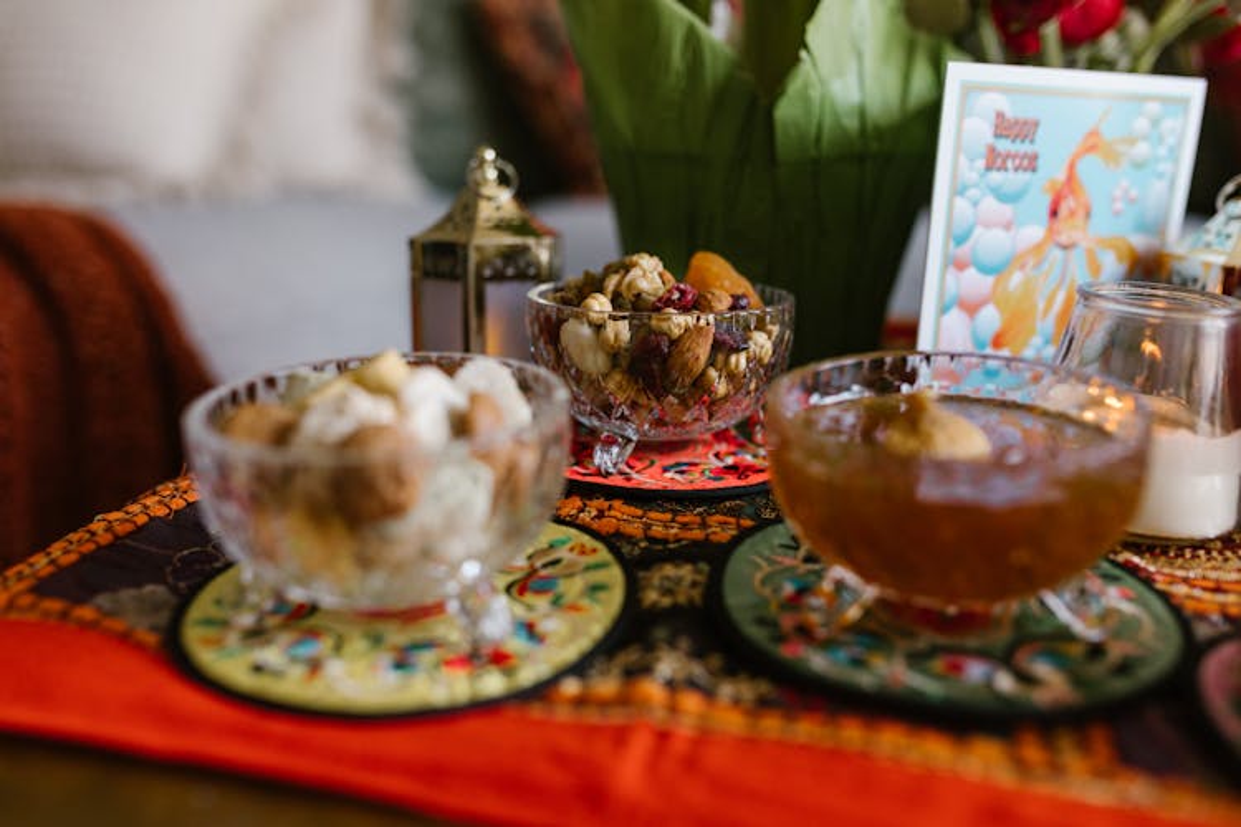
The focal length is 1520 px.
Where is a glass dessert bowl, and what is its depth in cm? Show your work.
Location: (955, 478)
Edge pixels: (770, 462), (1137, 495)
Size in pixels = √((1137 − 770)² + (495 − 462)²) = 368 px
Actual size ≈ 11.3 cm
Depth = focal length × actual size / size in pixels = 1520 × 11.3 / 368 = 46.7 cm
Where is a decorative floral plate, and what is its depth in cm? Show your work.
Location: (947, 649)
Edge pixels: (725, 612), (1172, 669)
Size in pixels = √((1172 − 725)² + (669 − 612)²) = 451 px
Actual size ≈ 13.8 cm
Depth = focal length × actual size / size in pixels = 1520 × 13.8 / 451 = 46.5 cm
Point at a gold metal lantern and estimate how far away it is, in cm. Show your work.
Location: (480, 267)
Edge pixels: (459, 349), (507, 162)
Size in pixels = √((507 − 459)² + (349 − 162)²) = 193 px
Actual size ≈ 8.9 cm
Depth = focal length × actual size / size in pixels = 1520 × 8.9 / 193 = 70.1 cm
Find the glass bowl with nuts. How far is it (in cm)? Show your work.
Location: (381, 477)
Edge pixels: (199, 487), (563, 470)
Size in pixels = √((563 − 199)² + (487 − 470)²) = 364 px
Actual size ≈ 10.9 cm
Depth = focal length × actual size / size in pixels = 1520 × 10.9 / 364 = 45.5 cm
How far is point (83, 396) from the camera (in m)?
0.975
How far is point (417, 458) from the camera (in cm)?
43.7
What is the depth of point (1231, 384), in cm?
54.7
